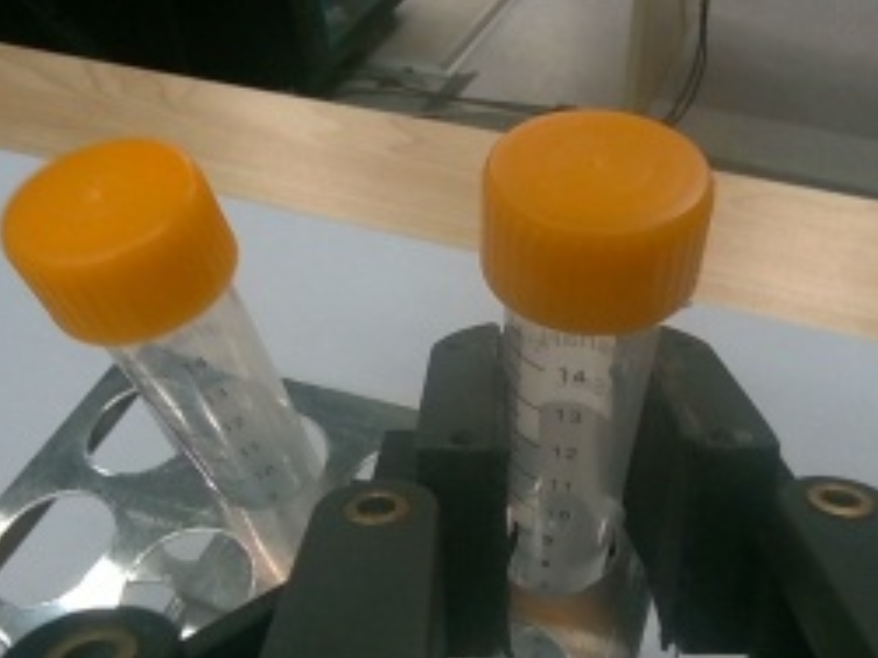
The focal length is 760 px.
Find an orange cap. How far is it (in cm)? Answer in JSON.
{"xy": [117, 236], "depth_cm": 7.4}
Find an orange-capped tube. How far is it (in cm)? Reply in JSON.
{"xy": [596, 222], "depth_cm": 5.5}
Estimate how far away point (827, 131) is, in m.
1.541
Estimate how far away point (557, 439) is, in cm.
7.6
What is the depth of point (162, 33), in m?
1.305
